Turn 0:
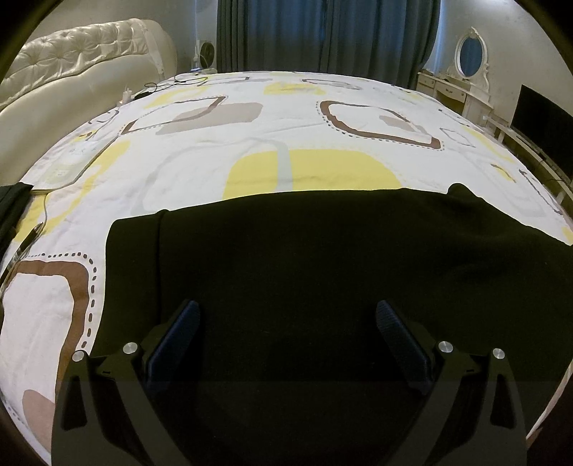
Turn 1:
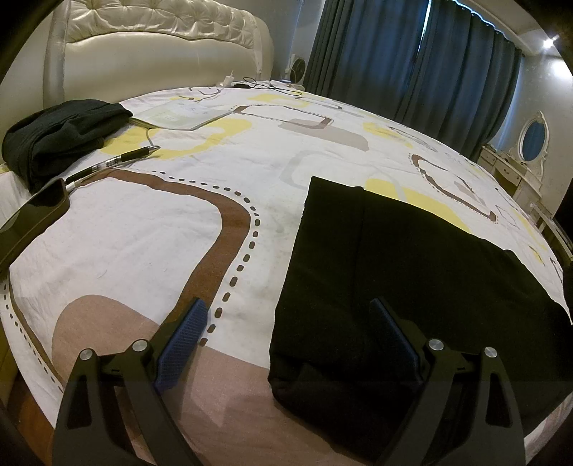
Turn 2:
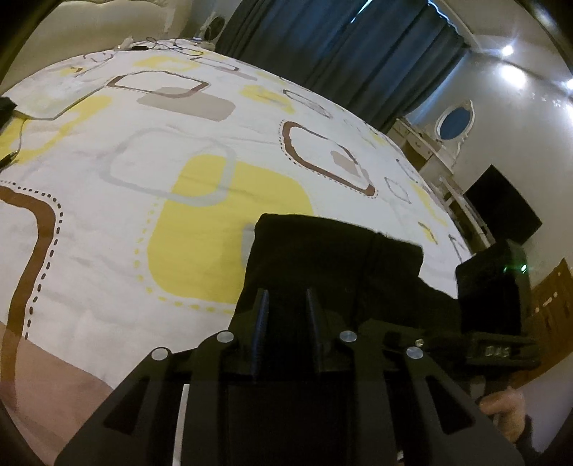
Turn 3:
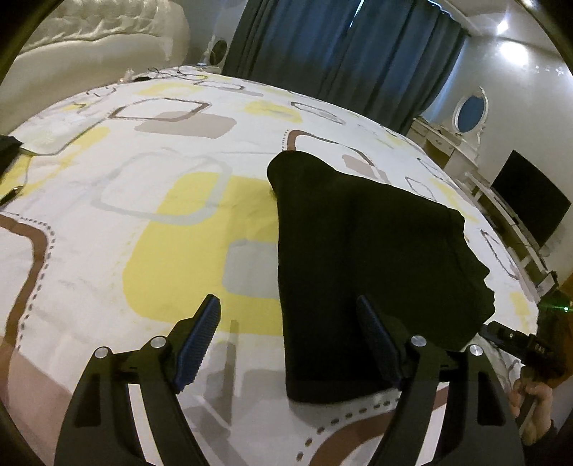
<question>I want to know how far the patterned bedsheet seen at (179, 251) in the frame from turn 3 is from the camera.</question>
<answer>Somewhere near 179 mm.</answer>
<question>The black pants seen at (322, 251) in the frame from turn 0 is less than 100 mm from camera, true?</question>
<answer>No</answer>
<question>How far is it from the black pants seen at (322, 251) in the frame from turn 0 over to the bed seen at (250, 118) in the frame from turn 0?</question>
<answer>I'd say 326 mm.</answer>
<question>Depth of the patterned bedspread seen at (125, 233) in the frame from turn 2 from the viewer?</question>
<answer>The depth is 154 mm.</answer>
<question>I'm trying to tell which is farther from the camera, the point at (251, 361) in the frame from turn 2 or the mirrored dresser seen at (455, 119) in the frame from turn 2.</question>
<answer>The mirrored dresser seen at (455, 119) in the frame from turn 2 is deeper.</answer>
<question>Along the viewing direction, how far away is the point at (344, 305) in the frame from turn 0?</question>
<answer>It's about 110 mm away.</answer>
